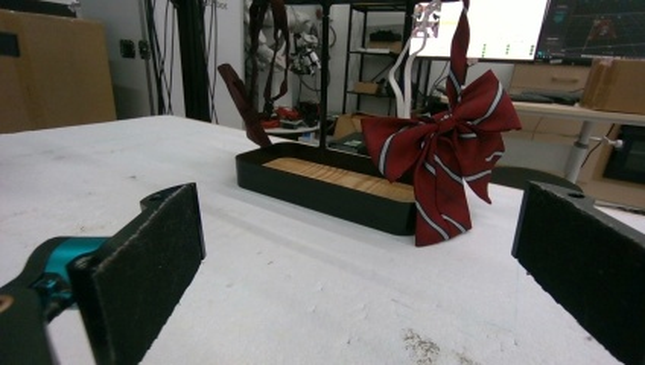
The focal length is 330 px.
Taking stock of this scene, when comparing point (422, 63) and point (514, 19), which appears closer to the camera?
point (514, 19)

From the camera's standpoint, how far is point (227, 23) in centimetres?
225.8

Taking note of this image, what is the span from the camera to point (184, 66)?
1.376 metres

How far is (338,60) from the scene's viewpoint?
334.0 cm

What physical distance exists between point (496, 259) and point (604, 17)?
67.28 inches

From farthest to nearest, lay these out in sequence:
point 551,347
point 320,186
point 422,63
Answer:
point 422,63
point 320,186
point 551,347

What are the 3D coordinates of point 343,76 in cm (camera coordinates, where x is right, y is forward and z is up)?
(21.0, 337.0, 107.2)

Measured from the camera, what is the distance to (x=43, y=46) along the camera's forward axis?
154.2 cm

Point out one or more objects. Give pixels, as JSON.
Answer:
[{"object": "striped red bow tie", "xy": [441, 163]}]

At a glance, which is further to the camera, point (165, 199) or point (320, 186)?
point (320, 186)

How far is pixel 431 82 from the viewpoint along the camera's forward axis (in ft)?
9.898

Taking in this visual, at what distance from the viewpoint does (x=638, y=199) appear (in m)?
1.996

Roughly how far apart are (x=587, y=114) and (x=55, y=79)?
2.317m

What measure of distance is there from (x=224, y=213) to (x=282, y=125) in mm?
2740

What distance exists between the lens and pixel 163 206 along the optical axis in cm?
7.5

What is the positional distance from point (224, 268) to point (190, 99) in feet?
4.486

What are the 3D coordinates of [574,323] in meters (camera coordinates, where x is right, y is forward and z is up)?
(0.142, 0.185, -0.080)

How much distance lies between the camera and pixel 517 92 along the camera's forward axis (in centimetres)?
213.7
